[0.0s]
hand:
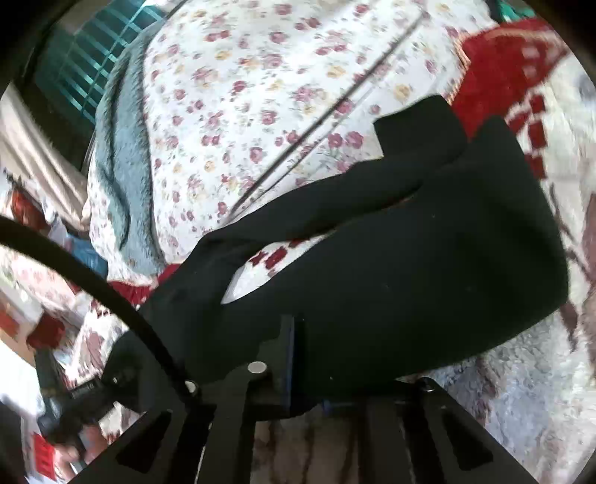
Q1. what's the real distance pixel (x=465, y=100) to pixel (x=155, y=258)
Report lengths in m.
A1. 0.659 m

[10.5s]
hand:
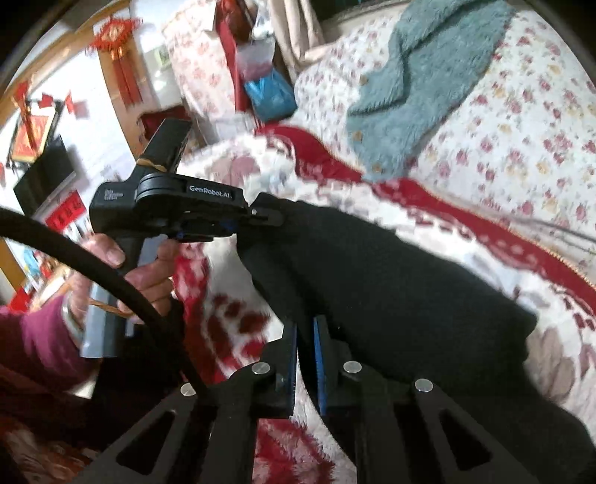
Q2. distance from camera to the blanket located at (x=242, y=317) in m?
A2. 0.230 m

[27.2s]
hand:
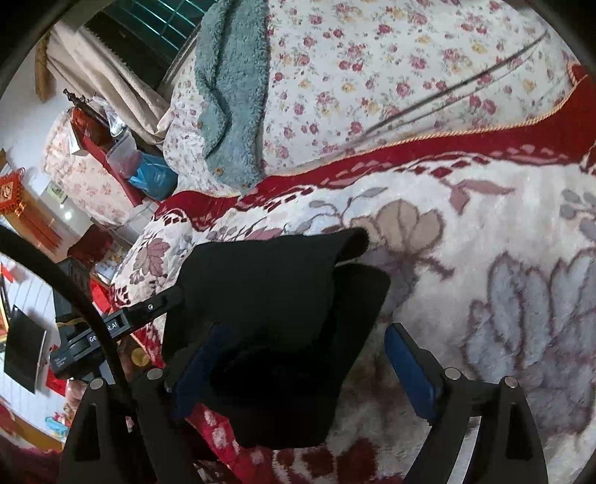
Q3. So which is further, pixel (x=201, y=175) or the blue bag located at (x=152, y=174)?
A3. the blue bag located at (x=152, y=174)

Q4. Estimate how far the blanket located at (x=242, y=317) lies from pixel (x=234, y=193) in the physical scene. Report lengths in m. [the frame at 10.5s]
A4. 0.126 m

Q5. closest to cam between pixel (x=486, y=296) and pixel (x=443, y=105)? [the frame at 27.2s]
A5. pixel (x=486, y=296)

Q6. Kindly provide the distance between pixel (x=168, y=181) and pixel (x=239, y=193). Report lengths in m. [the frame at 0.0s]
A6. 0.190 m

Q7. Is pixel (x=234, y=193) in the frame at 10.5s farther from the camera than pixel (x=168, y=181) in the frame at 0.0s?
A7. no

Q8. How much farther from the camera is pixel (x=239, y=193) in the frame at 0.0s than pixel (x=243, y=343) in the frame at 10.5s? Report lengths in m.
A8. 0.134 m

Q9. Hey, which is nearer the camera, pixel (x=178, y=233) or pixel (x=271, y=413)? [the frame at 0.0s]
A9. pixel (x=271, y=413)

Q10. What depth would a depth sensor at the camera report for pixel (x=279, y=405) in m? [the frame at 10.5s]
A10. 0.066 m

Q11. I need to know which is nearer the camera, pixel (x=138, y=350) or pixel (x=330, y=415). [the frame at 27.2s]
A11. pixel (x=330, y=415)

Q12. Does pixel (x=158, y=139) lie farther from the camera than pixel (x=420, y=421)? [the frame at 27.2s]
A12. yes

